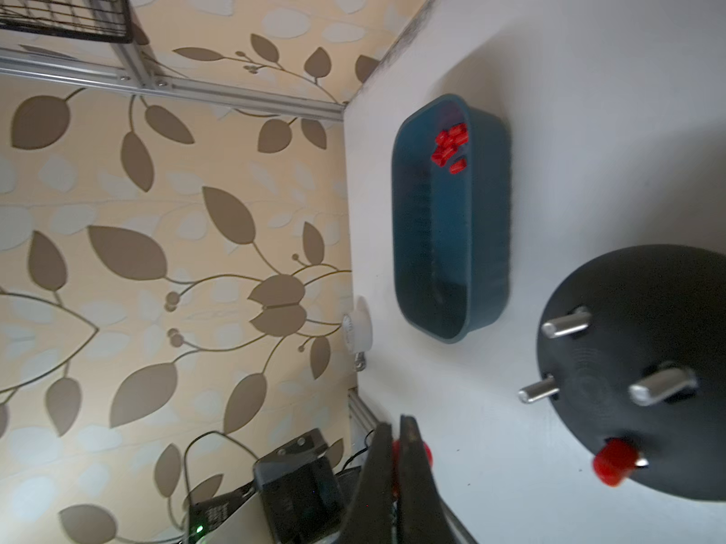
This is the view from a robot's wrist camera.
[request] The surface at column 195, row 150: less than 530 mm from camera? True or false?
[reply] false
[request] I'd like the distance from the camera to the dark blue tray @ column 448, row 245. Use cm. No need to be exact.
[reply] about 42 cm
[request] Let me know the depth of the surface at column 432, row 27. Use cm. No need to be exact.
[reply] about 42 cm
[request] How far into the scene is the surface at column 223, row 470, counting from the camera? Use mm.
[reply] about 822 mm
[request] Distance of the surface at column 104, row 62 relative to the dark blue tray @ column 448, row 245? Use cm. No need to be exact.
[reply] about 76 cm
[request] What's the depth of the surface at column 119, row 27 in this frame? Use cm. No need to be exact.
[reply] about 52 cm
